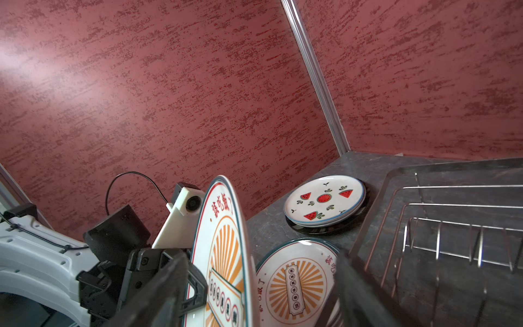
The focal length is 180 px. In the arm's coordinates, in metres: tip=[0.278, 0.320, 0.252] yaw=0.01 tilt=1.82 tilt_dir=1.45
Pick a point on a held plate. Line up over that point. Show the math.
Held plate: at (223, 255)
Going straight down, the gripper lands at: (256, 263)
Error right in the image ≈ -0.037 m
Error up in the image ≈ 0.048 m
Image right, in the arm's axes = (cos(yaw), sin(yaw)) = (cos(0.01), sin(0.01)) = (1.000, 0.010)
Image up, in the arm's axes = (-sin(yaw), cos(yaw)) = (-0.010, 1.000)
Move = error right * image right + error up * image up = -0.037 * (1.000, 0.010) + 0.048 * (-0.010, 1.000) = (-0.037, 0.048) m
New position = tip + move = (0.278, 0.320) + (-0.037, 0.048) = (0.241, 0.368) m
Distance to move = sqrt((-0.037)^2 + 0.048^2) = 0.061 m
Lined up before moving (within 0.02 m)? 0.061 >= 0.02, so no
